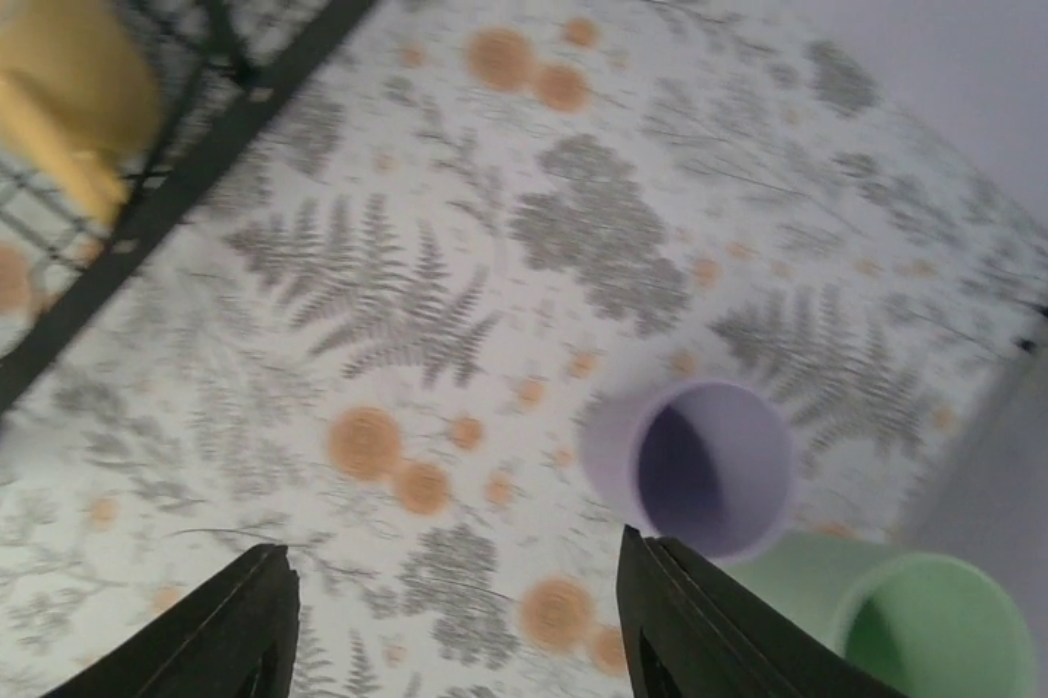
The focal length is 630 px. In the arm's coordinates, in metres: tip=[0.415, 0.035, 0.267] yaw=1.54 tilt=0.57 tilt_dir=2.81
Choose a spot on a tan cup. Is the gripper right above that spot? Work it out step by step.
Tan cup: at (31, 64)
Where the gripper would land: (394, 462)
Error right in the picture ~ -0.140 m
Error up in the picture ~ 0.156 m
Picture right, in the arm's axes = (cos(yaw), sin(yaw)) = (cos(1.54), sin(1.54)) = (0.031, 1.000)
Picture up, in the arm's axes = (-sin(yaw), cos(yaw)) = (-1.000, 0.031)
Move = error right * picture right + error up * picture up = -0.140 * (0.031, 1.000) + 0.156 * (-1.000, 0.031) = (-0.160, -0.135) m
New position = tip + move = (0.415, 0.035) + (-0.160, -0.135) = (0.255, -0.100) m
Length of the move = sqrt((-0.160)**2 + (-0.135)**2) = 0.209 m
Lined up (within 0.02 m)? 0.209 >= 0.02, so no
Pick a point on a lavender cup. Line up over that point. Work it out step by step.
Lavender cup: at (690, 464)
Where the gripper would land: (394, 462)
Error right in the picture ~ 0.157 m
Error up in the picture ~ -0.002 m
Picture right, in the arm's axes = (cos(yaw), sin(yaw)) = (cos(1.54), sin(1.54)) = (0.031, 1.000)
Picture up, in the arm's axes = (-sin(yaw), cos(yaw)) = (-1.000, 0.031)
Move = error right * picture right + error up * picture up = 0.157 * (0.031, 1.000) + (-0.002) * (-1.000, 0.031) = (0.007, 0.157) m
New position = tip + move = (0.415, 0.035) + (0.007, 0.157) = (0.422, 0.192) m
Length of the move = sqrt(0.007**2 + 0.157**2) = 0.157 m
Lined up before the move (within 0.02 m)? 0.157 >= 0.02, so no
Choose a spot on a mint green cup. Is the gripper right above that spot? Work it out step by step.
Mint green cup: at (904, 610)
Where the gripper would land: (394, 462)
Error right in the picture ~ 0.238 m
Error up in the picture ~ -0.070 m
Picture right, in the arm's axes = (cos(yaw), sin(yaw)) = (cos(1.54), sin(1.54)) = (0.031, 1.000)
Picture up, in the arm's axes = (-sin(yaw), cos(yaw)) = (-1.000, 0.031)
Move = error right * picture right + error up * picture up = 0.238 * (0.031, 1.000) + (-0.070) * (-1.000, 0.031) = (0.077, 0.236) m
New position = tip + move = (0.415, 0.035) + (0.077, 0.236) = (0.492, 0.271) m
Length of the move = sqrt(0.077**2 + 0.236**2) = 0.248 m
Lined up (within 0.02 m)? 0.248 >= 0.02, so no
